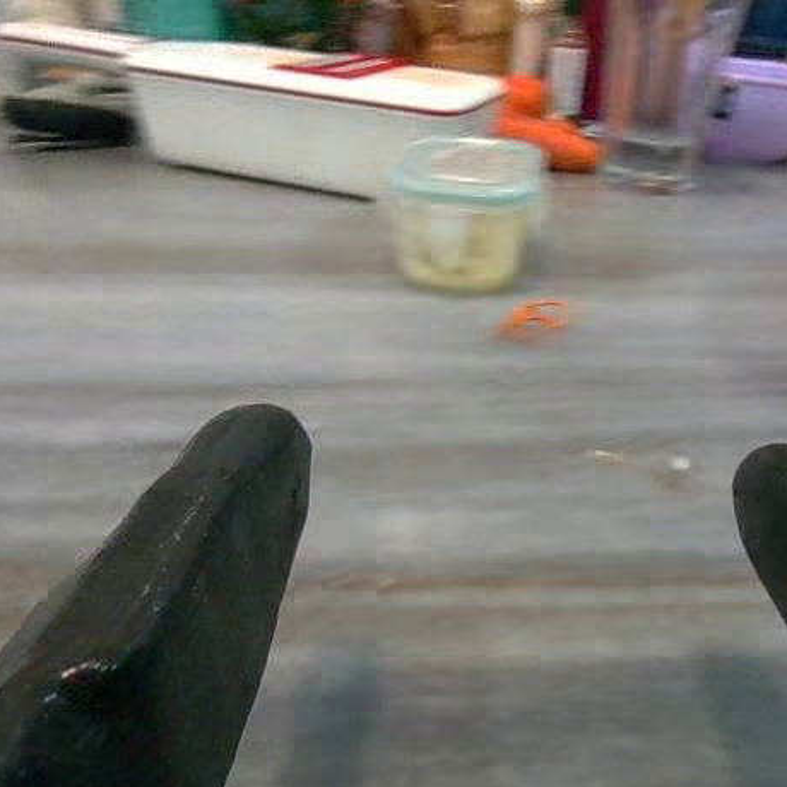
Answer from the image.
Can I get the width of the small lidded tub, in centimetres?
6.5 cm

